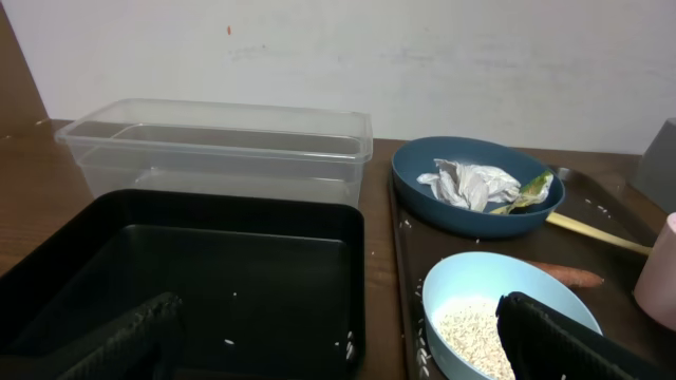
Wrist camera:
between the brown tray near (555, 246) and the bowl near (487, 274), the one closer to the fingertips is the bowl.
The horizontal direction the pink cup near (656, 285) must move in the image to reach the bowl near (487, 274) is left.
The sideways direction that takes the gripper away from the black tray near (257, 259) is right.
